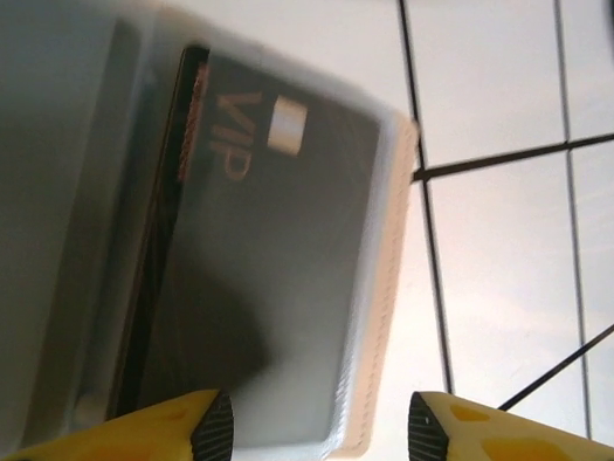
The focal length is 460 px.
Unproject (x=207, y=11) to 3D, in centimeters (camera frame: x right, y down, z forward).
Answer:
(-2.4, -5.3, 11.3)

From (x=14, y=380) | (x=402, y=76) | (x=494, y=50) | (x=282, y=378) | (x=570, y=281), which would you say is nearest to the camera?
(x=14, y=380)

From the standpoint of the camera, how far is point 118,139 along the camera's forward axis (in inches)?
3.95

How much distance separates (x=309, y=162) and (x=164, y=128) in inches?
1.45

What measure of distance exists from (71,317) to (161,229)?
0.085 feet

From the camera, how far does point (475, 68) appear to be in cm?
17.1

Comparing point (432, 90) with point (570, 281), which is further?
point (570, 281)

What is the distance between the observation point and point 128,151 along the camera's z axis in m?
0.102

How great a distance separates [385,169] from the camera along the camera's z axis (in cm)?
13.9

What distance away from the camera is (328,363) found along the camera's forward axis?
12.8cm

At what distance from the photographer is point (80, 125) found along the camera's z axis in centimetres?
9.6

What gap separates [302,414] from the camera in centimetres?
12.4

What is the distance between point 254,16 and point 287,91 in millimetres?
21

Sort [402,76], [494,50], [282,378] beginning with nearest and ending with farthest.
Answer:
[282,378] < [402,76] < [494,50]

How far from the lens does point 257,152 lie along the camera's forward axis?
0.113 metres

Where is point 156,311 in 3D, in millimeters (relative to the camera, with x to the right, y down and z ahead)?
(-32, 17, 99)

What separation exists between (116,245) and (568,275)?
0.200 metres

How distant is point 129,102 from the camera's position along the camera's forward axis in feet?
0.333

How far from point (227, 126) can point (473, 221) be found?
104mm

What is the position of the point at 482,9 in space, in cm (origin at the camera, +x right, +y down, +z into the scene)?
(6.6, -8.2, 17.3)

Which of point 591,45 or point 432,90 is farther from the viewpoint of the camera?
point 591,45

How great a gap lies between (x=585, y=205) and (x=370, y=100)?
0.473 ft

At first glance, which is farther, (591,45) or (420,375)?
(591,45)
